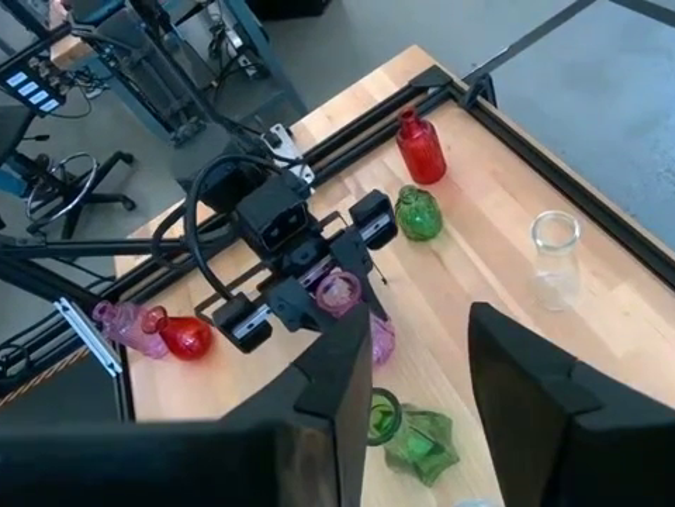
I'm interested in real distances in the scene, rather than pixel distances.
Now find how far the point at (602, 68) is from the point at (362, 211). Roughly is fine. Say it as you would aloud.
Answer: One hundred ninety-one centimetres.
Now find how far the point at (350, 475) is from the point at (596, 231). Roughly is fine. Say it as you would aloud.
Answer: Sixty-one centimetres.
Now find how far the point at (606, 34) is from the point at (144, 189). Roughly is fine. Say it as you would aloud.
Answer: Two hundred forty-one centimetres.
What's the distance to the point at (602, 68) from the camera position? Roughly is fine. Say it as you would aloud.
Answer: One hundred eighty centimetres.
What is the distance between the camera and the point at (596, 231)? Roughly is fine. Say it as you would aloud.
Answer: Fifty-seven centimetres.
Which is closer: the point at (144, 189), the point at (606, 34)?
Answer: The point at (606, 34).
